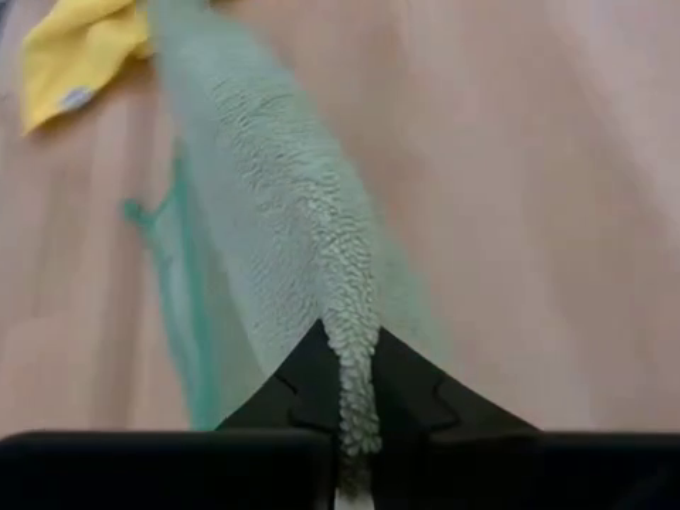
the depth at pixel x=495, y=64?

Looks like 23.0 centimeters.

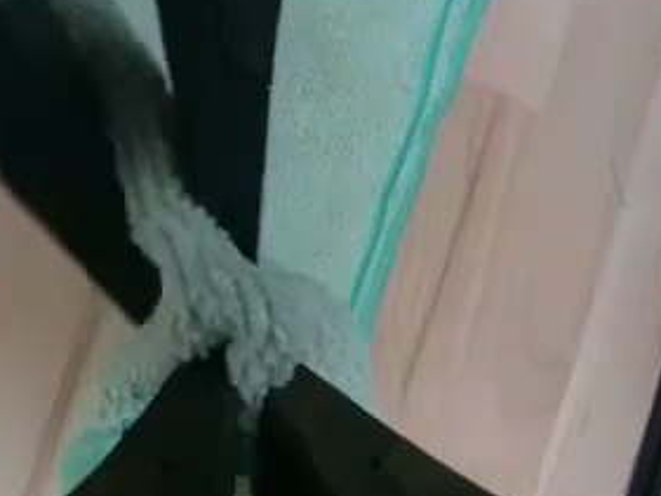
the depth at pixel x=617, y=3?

Looks like 31.6 centimeters.

